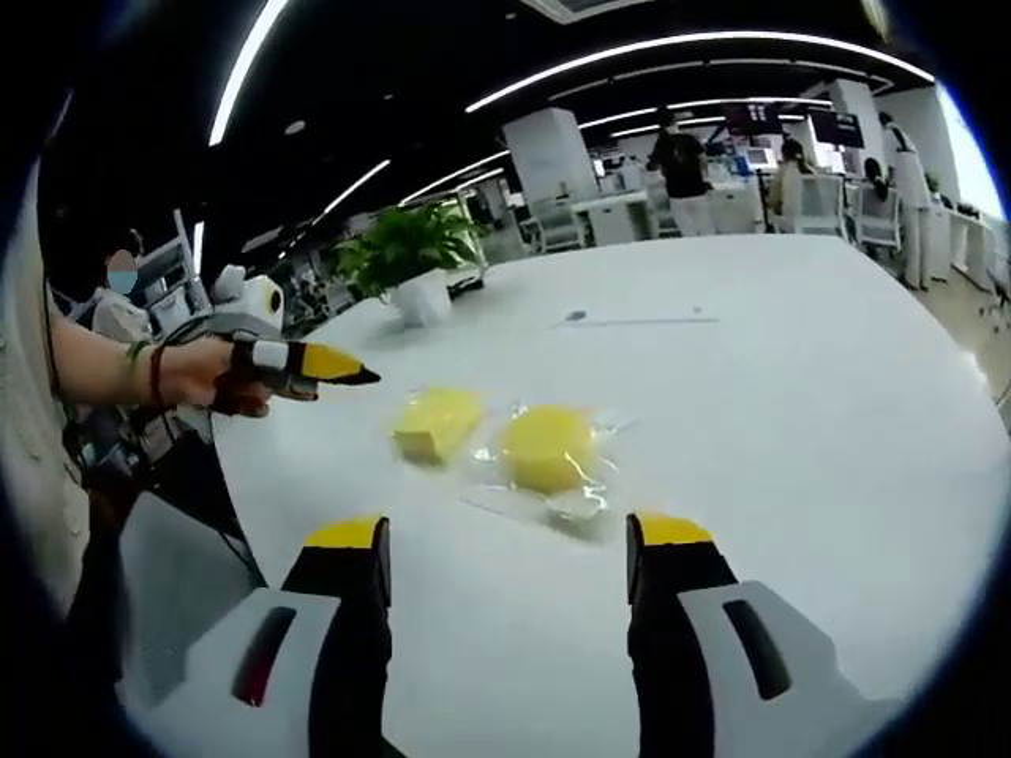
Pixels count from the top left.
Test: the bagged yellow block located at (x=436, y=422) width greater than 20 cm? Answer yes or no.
No

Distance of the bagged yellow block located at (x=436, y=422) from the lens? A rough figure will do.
35 cm

